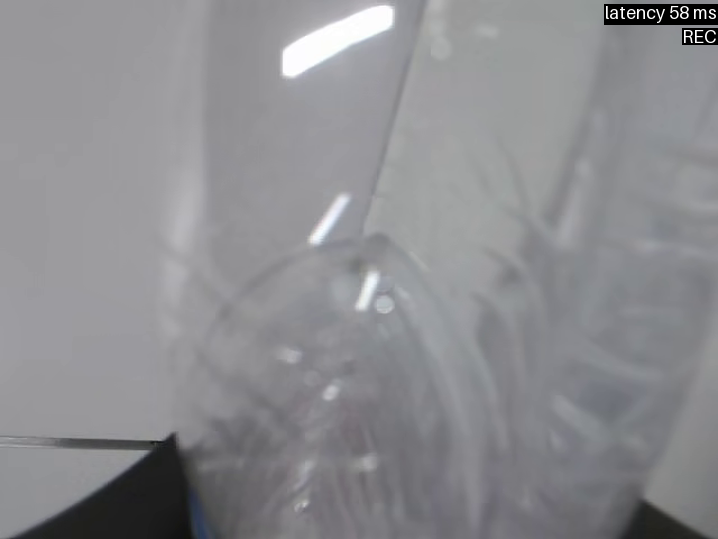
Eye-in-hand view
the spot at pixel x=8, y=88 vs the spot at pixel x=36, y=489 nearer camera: The spot at pixel x=8, y=88.
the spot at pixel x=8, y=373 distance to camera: 0.31 m.
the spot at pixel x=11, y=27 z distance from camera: 0.27 m.
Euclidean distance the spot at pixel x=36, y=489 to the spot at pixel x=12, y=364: 0.09 m.
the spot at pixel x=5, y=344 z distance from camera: 0.31 m.
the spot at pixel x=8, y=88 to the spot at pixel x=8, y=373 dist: 0.16 m.
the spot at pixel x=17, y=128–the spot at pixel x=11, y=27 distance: 0.05 m.
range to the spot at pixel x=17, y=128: 0.28 m.
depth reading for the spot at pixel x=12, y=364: 0.31 m.
